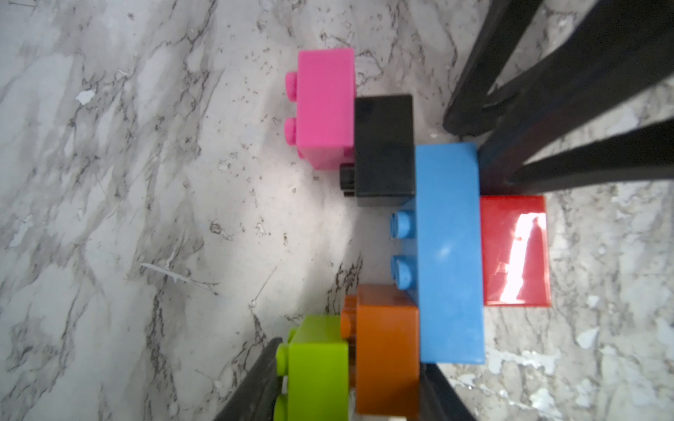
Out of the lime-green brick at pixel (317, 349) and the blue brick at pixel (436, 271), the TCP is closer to the lime-green brick.
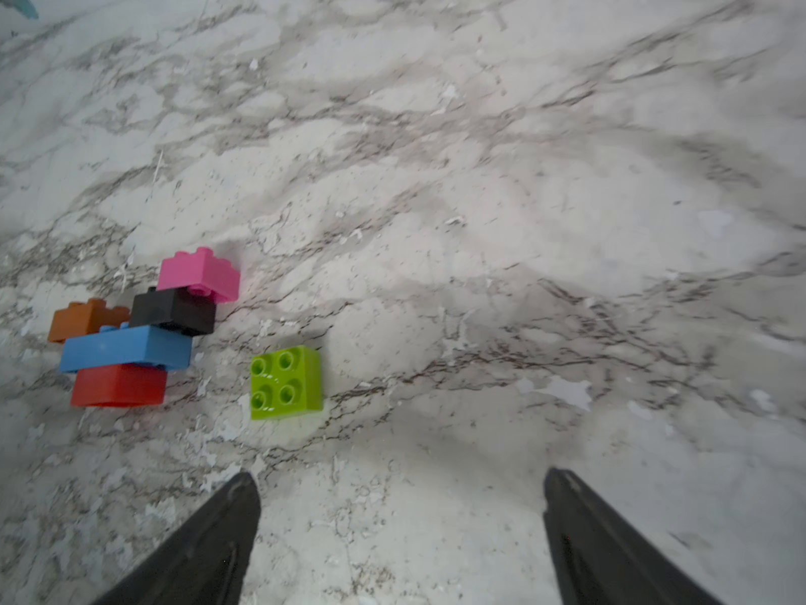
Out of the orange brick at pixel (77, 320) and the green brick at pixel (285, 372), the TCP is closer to the green brick.
